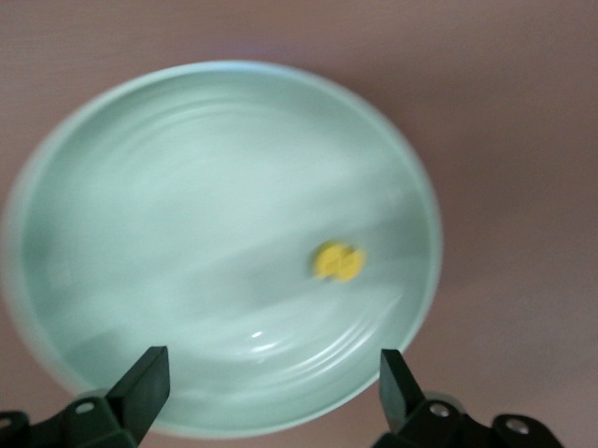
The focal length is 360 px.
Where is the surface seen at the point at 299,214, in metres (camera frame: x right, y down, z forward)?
(-0.001, -0.006, 0.187)

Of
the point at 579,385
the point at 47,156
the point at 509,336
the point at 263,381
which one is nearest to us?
the point at 47,156

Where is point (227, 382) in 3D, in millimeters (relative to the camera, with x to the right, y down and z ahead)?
(-44, 94, 216)

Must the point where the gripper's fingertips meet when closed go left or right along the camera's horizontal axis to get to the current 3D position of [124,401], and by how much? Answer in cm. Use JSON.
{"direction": "left", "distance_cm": 4.5}

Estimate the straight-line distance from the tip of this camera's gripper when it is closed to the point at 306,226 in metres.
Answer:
0.067

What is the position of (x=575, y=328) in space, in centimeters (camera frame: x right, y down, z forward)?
(19.5, 7.3, 25.5)

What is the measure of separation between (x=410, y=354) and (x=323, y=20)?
0.675 ft

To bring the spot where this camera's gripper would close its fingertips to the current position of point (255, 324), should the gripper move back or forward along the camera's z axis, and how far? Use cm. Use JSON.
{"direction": "forward", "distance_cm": 4.5}

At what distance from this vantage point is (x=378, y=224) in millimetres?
192

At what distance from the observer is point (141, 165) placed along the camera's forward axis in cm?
16.5

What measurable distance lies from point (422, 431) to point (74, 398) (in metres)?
0.211

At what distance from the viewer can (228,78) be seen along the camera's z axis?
0.477 ft

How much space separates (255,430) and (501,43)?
248 mm

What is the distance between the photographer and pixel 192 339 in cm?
20.5

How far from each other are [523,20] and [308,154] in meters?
0.122

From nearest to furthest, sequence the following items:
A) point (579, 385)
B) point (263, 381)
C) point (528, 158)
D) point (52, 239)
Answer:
1. point (52, 239)
2. point (528, 158)
3. point (263, 381)
4. point (579, 385)

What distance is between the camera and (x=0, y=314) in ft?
0.620

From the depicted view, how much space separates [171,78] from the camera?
140 millimetres

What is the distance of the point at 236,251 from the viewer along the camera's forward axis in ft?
0.625

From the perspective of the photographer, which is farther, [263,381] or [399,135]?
[263,381]

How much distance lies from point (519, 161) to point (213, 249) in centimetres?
17.4

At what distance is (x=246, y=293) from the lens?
0.200m

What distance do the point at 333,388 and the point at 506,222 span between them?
145 millimetres

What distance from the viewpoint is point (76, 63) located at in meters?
0.152

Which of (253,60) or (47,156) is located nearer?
(47,156)

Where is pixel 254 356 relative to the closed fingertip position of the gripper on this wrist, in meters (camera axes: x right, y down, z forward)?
(-0.017, 0.019, 0.052)

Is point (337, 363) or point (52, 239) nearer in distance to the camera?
point (52, 239)
